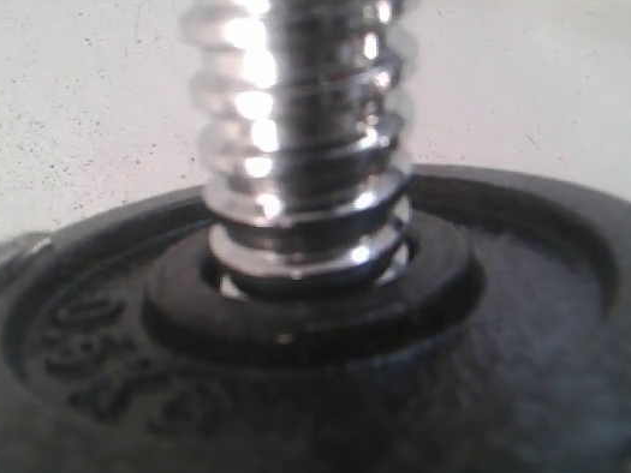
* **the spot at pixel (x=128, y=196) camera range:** 20 cm.
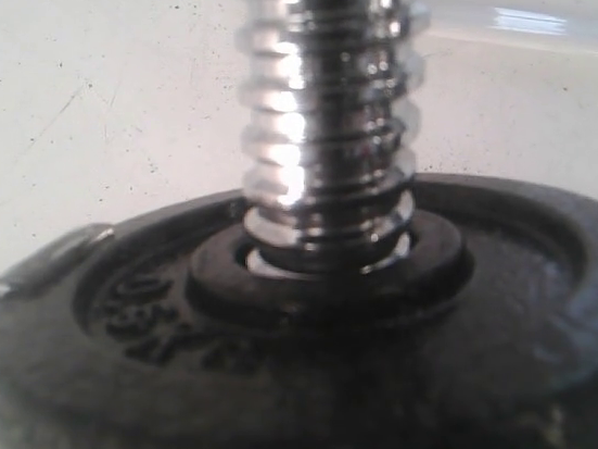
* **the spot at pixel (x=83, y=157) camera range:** 25 cm.
